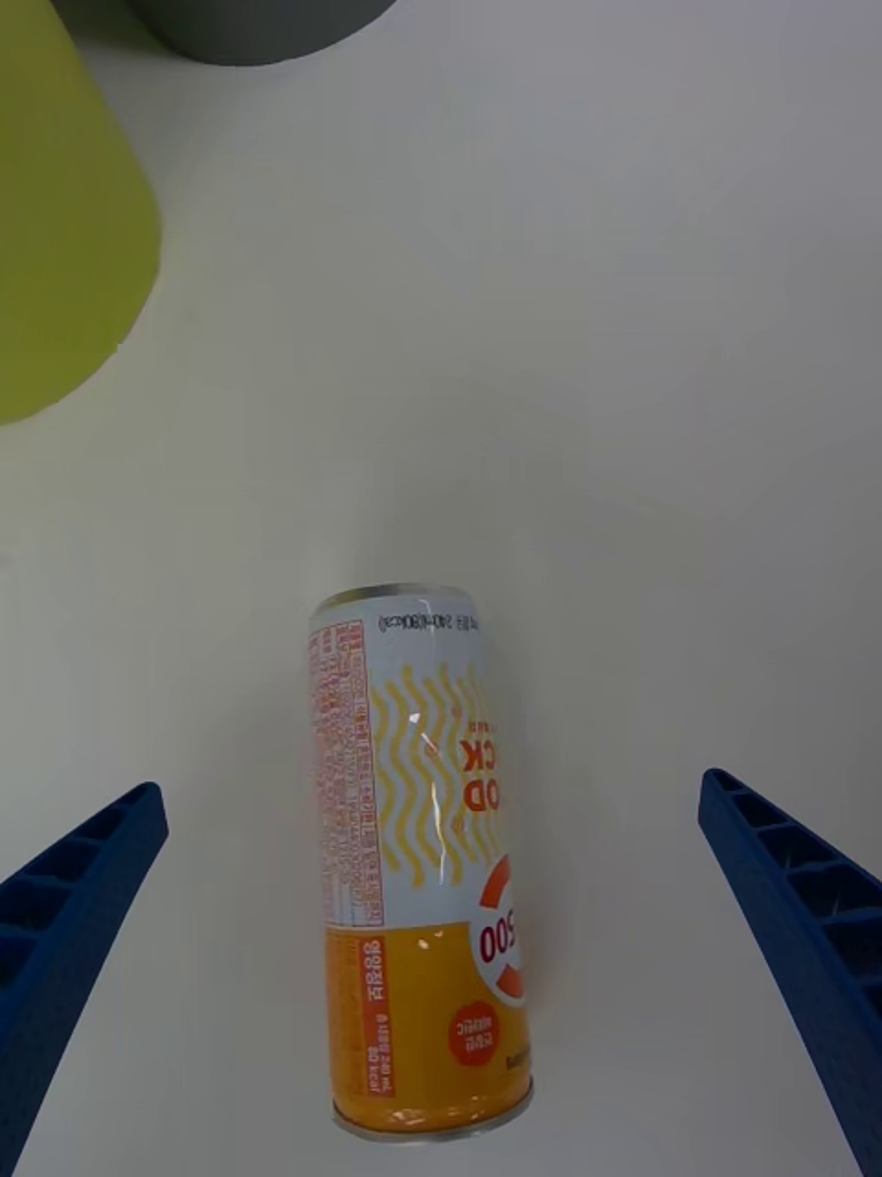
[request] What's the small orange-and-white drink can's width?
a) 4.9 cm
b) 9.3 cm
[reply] a) 4.9 cm
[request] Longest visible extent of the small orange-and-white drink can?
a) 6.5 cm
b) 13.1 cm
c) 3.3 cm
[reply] b) 13.1 cm
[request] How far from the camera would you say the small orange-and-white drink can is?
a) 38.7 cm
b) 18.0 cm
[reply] b) 18.0 cm
